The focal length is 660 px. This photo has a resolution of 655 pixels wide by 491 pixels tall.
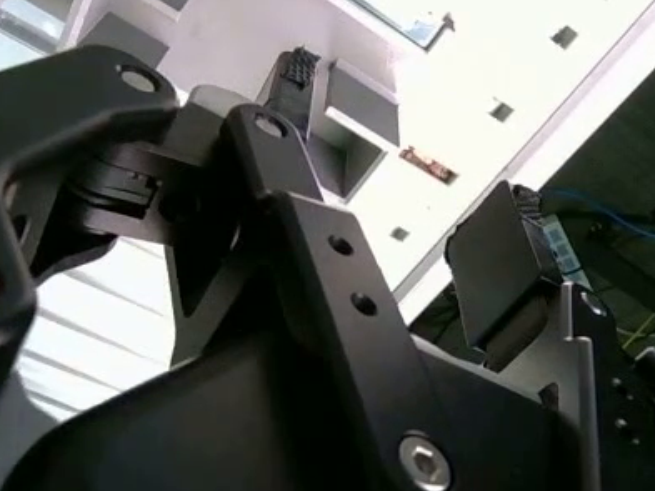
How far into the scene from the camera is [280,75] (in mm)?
144

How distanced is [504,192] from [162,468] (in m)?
0.12

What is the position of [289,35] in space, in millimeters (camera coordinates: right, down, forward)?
(-16, -86, 282)

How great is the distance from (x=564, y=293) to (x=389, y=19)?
0.17 metres

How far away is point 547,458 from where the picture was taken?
0.291ft

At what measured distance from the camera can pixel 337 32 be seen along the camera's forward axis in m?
0.28

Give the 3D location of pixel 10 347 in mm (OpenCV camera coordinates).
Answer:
(-31, 10, 64)

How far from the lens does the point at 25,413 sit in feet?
0.22

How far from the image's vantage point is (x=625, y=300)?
1387 millimetres

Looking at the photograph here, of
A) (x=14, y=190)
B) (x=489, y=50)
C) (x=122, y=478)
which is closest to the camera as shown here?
(x=122, y=478)

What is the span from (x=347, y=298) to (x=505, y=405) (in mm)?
30

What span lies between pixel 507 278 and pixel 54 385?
36.3 cm

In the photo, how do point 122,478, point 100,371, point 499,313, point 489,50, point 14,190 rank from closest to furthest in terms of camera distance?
point 122,478
point 14,190
point 499,313
point 489,50
point 100,371

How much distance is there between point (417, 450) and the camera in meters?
0.07

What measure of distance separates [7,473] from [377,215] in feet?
0.92

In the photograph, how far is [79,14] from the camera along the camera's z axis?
241 millimetres

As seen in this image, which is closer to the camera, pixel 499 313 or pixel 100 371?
pixel 499 313

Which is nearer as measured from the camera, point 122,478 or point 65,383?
point 122,478

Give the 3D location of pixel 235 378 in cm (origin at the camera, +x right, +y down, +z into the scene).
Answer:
(-1.1, 1.6, 7.6)

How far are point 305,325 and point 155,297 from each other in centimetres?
30.7

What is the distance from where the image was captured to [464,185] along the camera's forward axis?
322 millimetres

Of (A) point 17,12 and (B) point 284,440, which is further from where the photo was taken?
(A) point 17,12

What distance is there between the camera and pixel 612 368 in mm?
103
